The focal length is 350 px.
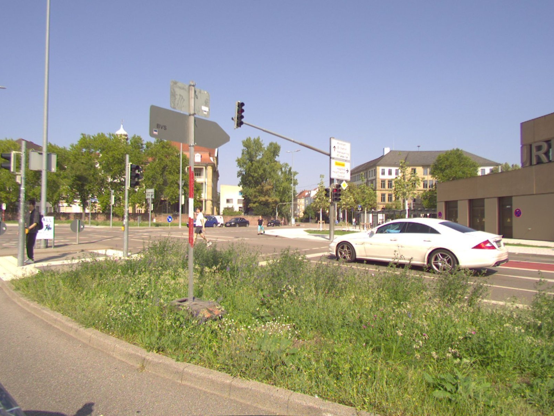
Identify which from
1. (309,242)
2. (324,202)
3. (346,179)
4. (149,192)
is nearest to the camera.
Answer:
(309,242)

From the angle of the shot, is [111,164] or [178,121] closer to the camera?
[178,121]

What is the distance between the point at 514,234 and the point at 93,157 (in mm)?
70959

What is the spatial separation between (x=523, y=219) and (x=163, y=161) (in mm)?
62059

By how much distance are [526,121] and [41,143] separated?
27.5 m

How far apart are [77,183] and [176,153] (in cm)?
2370

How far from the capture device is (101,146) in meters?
67.6

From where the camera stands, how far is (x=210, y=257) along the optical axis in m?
6.88

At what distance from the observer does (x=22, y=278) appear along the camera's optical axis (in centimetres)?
760

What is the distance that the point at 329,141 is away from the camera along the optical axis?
21300 mm

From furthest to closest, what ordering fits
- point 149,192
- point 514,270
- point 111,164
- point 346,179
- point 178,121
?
point 111,164, point 149,192, point 346,179, point 514,270, point 178,121

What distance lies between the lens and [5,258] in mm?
11373

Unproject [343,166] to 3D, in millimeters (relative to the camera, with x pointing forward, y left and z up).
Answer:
(21822, -4136, 2497)

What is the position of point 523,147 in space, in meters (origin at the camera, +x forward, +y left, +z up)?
(23.37, -16.01, 3.85)

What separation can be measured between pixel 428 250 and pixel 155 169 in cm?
6648

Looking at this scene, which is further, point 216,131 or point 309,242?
point 309,242

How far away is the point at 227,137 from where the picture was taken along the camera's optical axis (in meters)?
4.58

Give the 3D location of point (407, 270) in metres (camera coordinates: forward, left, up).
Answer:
(9.57, -3.50, -1.63)

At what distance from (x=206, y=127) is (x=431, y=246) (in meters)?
7.12

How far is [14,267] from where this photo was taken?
9.33m

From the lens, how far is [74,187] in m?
52.9

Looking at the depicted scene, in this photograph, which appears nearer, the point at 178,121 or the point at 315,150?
the point at 178,121

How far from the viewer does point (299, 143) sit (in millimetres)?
19056
